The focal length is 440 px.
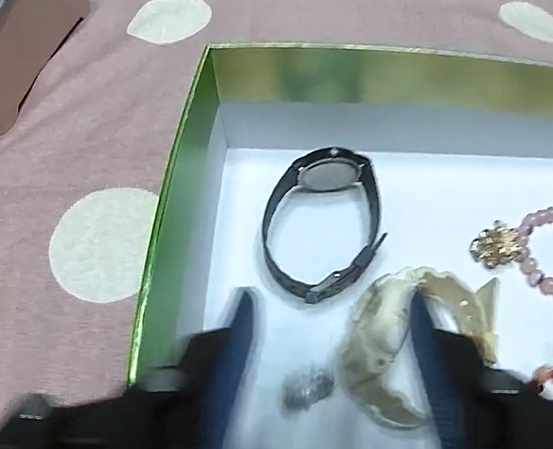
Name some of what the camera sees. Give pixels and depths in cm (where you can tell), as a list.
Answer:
- gold brooch (498,245): 19.5 cm
- cream watch (387,341): 14.9 cm
- black watch (323,226): 22.0 cm
- green box (187,133): 16.5 cm
- pink bead bracelet (552,255)

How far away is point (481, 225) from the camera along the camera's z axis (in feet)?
0.704

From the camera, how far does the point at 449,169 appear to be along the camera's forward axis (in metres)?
0.234

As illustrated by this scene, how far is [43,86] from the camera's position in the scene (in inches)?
11.50

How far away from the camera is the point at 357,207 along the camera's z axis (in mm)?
224

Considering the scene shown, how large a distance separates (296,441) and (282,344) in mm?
44

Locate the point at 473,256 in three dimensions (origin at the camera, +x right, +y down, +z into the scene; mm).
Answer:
(98, 17, 206)

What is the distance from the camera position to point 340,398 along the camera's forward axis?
175 millimetres

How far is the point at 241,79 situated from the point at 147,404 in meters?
0.163

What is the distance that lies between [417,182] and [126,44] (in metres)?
0.244

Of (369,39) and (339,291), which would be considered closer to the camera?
(339,291)

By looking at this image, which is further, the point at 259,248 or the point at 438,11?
the point at 438,11

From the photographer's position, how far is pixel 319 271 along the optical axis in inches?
8.14

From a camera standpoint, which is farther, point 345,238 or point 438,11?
point 438,11

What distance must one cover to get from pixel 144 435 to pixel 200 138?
13.9 centimetres

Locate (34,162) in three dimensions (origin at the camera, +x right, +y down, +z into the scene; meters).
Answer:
(-0.158, -0.036, 0.253)

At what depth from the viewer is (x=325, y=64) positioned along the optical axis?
7.55 inches

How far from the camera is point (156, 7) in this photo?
1.116 feet
